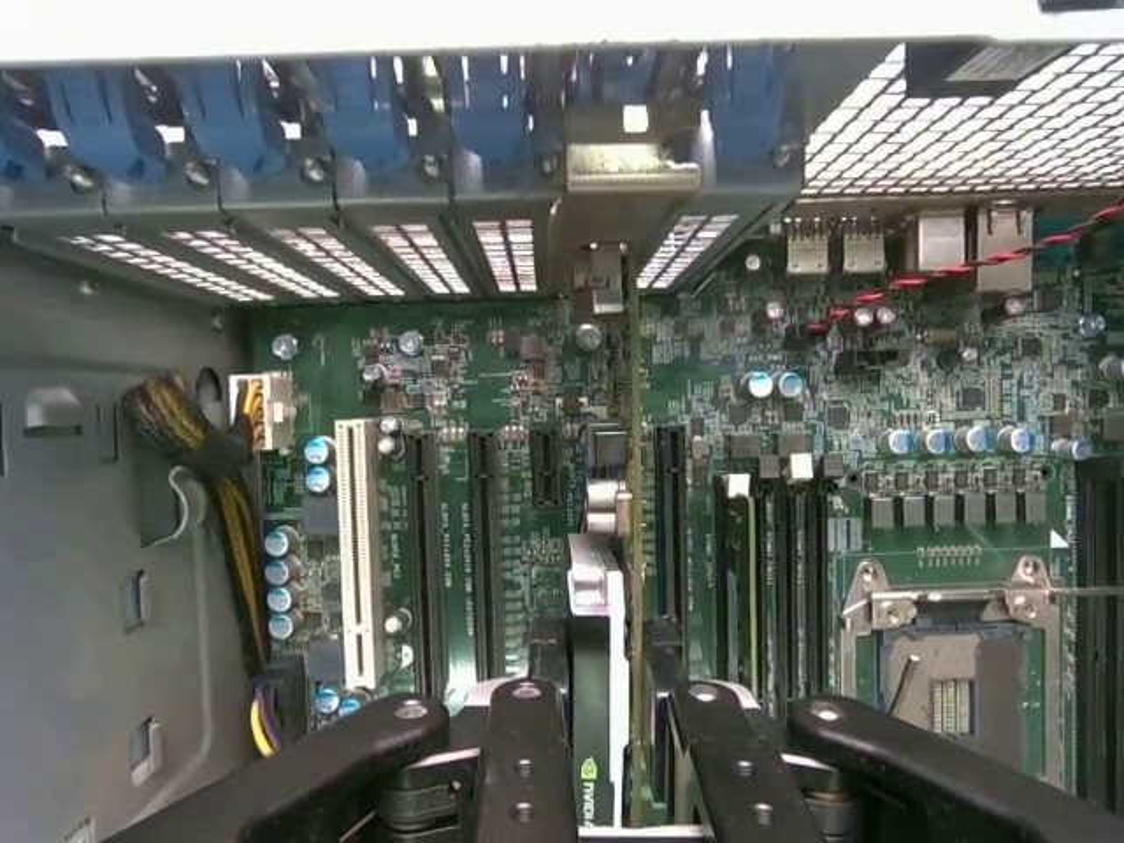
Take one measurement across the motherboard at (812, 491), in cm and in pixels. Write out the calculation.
True size ≈ 27.6 cm
Opposite edges: (292, 449), (1111, 516)
Apparent size = sqrt((1111 - 292)^2 + (516 - 449)^2) = 822 px
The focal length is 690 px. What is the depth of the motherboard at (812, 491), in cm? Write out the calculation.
Depth = focal length * true size / apparent size = 690 * 27.6 / 822 = 23.2 cm
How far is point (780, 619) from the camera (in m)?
0.230
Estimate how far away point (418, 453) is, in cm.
22.4
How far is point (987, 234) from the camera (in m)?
0.201
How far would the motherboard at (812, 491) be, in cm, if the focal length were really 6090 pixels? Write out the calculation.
Depth = focal length * true size / apparent size = 6090 * 27.6 / 822 = 204.5 cm
